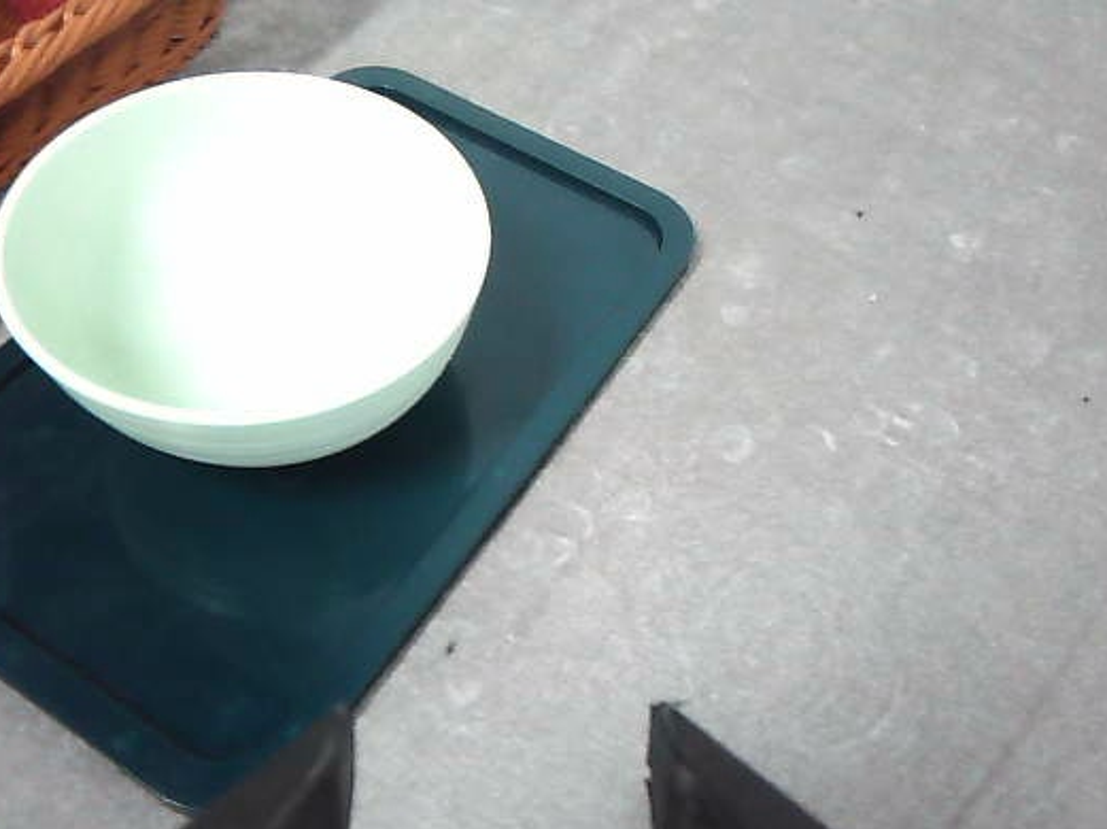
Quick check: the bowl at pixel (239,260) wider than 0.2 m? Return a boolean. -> false
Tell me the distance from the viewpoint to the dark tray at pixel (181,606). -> The dark tray at pixel (181,606) is at a depth of 0.269 m.
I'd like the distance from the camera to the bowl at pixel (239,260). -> The bowl at pixel (239,260) appears at a camera distance of 0.313 m.
